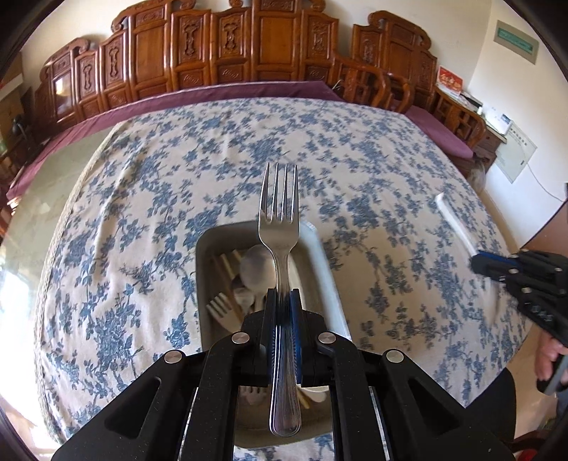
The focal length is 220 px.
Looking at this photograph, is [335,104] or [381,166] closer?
[381,166]

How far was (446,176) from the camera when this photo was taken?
1.406 ft

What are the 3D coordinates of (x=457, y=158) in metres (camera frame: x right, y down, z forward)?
(0.953, -0.454, 0.848)

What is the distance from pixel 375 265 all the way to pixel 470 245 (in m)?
0.25

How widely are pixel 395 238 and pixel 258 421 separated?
0.30 m

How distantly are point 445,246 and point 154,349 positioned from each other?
1.469ft

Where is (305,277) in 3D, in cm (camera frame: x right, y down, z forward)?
(2.5, 4.2, 24.9)

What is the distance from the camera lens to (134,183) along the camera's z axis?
1.032ft

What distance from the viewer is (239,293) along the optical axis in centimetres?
22.0

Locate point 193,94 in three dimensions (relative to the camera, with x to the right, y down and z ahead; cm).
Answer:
(-44.3, -72.6, 82.9)

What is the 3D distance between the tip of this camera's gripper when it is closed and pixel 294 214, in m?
0.06

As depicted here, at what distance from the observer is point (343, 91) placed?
89.6 cm

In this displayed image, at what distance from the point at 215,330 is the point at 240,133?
38.0 cm

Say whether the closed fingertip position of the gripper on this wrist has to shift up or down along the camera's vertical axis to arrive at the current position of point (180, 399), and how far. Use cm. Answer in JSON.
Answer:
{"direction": "down", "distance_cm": 1.6}

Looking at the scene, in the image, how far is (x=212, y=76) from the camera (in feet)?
2.92

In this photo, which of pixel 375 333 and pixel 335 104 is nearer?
pixel 375 333

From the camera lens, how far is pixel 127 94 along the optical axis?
80.0 cm

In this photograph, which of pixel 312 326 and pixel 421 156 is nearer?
pixel 312 326

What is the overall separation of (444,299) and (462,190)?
1.156 feet

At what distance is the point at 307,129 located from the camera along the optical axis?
0.44m

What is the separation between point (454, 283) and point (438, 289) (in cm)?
4.2

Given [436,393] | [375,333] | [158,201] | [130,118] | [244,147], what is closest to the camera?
[436,393]

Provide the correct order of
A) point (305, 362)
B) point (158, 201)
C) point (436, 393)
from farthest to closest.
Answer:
point (158, 201), point (305, 362), point (436, 393)

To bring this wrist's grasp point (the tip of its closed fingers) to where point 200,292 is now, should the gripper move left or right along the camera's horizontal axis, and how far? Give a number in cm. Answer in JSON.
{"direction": "left", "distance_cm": 7.5}

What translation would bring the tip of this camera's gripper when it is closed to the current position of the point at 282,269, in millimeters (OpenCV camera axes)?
(-1, -18, 2)

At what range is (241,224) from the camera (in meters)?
0.22

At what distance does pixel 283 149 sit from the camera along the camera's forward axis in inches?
15.33
